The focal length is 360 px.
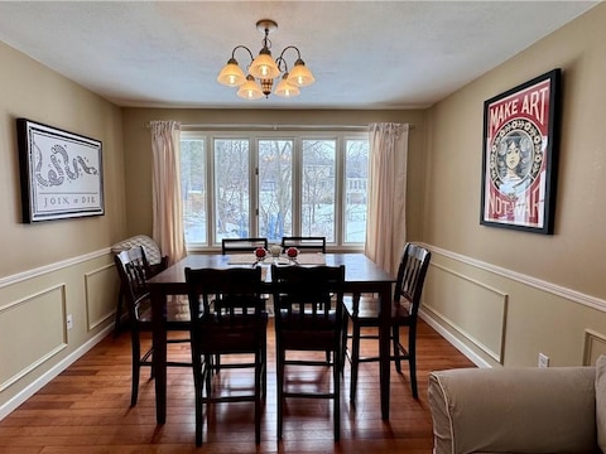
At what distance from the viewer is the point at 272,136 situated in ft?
13.2

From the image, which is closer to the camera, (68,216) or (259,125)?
(68,216)

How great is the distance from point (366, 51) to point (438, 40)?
0.45m

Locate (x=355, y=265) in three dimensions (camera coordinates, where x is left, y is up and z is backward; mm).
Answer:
(-394, -291, -2735)

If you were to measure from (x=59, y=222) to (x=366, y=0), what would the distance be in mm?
2683

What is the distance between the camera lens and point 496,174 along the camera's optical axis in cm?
266

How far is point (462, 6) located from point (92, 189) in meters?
3.16

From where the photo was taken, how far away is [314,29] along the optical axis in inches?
83.6

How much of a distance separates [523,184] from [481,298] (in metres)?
0.99

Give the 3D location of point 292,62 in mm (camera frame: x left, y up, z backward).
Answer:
(82, 1223, -2661)

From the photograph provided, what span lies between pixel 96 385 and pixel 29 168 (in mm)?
1617

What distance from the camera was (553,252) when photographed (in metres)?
2.18

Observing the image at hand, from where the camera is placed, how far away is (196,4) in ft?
6.00

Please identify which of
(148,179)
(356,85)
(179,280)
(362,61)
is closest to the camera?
(179,280)

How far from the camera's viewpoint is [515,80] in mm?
2532

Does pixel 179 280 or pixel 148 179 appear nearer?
pixel 179 280

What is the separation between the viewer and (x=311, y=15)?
1958 millimetres

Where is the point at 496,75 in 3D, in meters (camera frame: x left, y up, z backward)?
(-1.46, 1.15, -2.75)

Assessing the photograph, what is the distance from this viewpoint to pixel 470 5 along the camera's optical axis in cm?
186

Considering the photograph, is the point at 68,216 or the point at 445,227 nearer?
the point at 68,216

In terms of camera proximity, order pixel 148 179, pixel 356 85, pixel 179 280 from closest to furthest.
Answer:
1. pixel 179 280
2. pixel 356 85
3. pixel 148 179

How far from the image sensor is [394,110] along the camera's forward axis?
4.02 metres

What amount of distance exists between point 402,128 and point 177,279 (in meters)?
2.92
